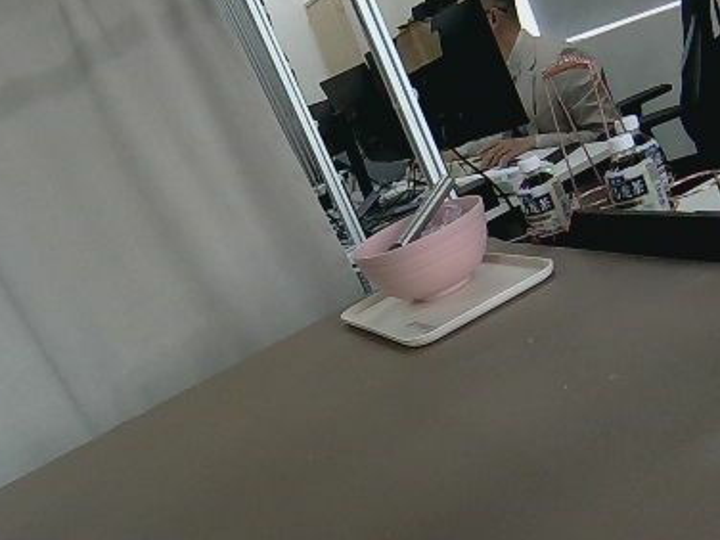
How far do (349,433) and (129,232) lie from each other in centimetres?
117.7

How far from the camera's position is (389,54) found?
1435 millimetres

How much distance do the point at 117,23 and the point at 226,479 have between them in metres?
1.311

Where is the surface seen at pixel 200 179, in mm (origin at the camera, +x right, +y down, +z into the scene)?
(-360, -204, 1990)

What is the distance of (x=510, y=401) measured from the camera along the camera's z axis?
821 mm

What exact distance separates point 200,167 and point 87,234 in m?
0.292

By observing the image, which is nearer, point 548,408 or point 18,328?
point 548,408

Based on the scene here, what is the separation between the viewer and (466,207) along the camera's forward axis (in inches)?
51.53

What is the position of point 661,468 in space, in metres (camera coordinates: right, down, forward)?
(0.206, 0.136, 0.611)

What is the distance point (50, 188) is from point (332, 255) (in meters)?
0.646

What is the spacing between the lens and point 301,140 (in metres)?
2.112

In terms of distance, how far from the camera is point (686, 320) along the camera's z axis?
0.822 meters

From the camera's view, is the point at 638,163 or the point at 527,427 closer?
the point at 527,427

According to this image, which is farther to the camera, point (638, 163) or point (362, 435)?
point (638, 163)

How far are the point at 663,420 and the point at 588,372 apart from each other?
0.457 ft

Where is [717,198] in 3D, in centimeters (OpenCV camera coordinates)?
(47.5, -9.5, 121.9)

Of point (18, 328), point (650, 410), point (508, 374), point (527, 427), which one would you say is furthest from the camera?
point (18, 328)

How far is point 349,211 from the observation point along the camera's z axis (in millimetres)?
2114

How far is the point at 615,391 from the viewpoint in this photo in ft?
2.456

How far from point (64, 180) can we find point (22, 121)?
0.150 metres

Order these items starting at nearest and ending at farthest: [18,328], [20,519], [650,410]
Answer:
[650,410] → [20,519] → [18,328]

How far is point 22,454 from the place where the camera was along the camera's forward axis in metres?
1.874

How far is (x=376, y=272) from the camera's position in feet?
4.076
